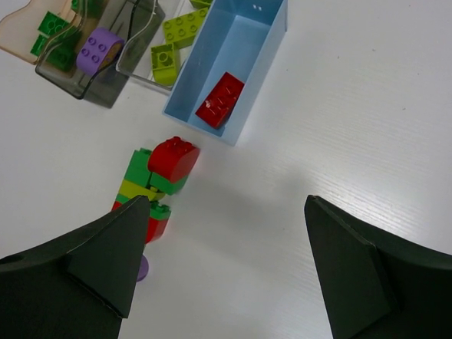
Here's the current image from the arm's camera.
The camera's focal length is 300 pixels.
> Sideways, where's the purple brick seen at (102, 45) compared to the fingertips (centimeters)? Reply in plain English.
The left/right gap between the gripper fingers and the purple brick seen at (102, 45) measures 15.4 centimeters left.
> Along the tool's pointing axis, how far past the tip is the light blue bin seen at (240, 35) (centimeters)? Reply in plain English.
Along the gripper's pointing direction, the light blue bin seen at (240, 35) lies ahead of the fingertips by 29.2 centimeters.
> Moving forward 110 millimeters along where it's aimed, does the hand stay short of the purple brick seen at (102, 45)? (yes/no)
yes
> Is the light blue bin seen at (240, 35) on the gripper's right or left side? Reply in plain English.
To reach the light blue bin seen at (240, 35), the hand has to go right.
